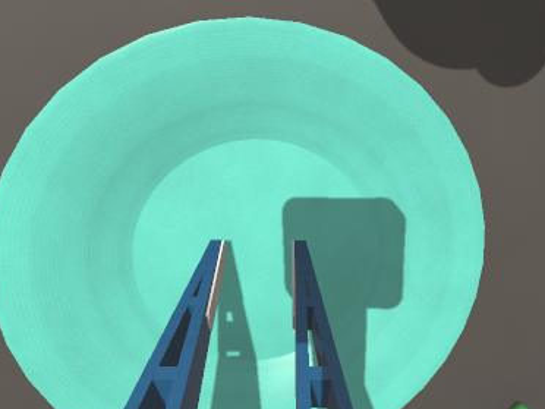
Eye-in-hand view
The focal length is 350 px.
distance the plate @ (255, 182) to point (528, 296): 5.1 inches
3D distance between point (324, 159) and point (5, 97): 3.9 inches
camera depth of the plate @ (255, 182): 4.7 inches
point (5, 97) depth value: 4.3 inches
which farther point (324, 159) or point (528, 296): point (528, 296)
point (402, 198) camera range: 4.7 inches
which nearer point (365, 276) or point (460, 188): point (460, 188)
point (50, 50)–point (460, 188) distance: 5.3 inches
